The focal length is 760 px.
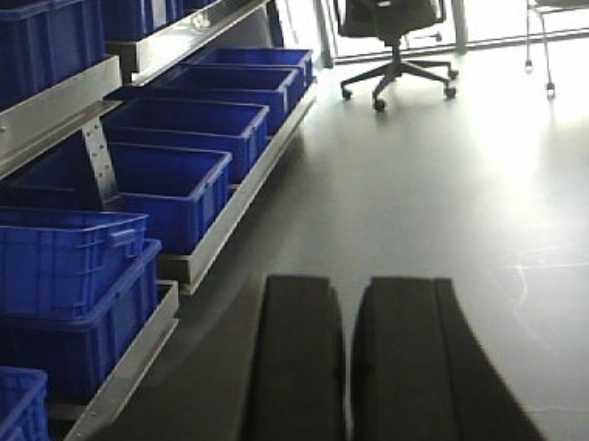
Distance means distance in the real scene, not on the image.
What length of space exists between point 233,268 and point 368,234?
16.90 inches

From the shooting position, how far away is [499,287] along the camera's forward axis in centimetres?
196.5

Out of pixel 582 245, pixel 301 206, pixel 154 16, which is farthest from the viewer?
pixel 301 206

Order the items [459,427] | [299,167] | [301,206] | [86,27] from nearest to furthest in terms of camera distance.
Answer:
[459,427] → [86,27] → [301,206] → [299,167]

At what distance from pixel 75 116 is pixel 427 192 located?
1472 millimetres

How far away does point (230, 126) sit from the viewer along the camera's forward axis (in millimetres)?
2567

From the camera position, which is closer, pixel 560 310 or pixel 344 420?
pixel 344 420

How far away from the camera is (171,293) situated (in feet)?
5.767

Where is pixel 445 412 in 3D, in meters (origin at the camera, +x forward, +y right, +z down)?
(0.088, 0.017, 0.021)

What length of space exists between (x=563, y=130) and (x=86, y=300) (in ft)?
7.104

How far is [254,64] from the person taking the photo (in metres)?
3.162

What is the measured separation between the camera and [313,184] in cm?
285.8

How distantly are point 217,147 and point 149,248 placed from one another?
716 mm

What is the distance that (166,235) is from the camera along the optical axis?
1904mm

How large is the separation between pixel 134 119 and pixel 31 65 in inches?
53.01

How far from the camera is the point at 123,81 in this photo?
5.666ft

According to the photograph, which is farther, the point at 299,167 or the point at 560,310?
the point at 299,167

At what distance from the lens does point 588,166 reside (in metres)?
2.576

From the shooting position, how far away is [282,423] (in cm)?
8.9

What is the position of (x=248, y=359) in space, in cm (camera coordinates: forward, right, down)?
(9.8, -0.6, 1.7)

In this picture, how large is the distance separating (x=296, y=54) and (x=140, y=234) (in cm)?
187.9

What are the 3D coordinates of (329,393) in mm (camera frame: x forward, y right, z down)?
(95, 4, 21)

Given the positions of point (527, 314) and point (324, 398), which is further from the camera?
point (527, 314)
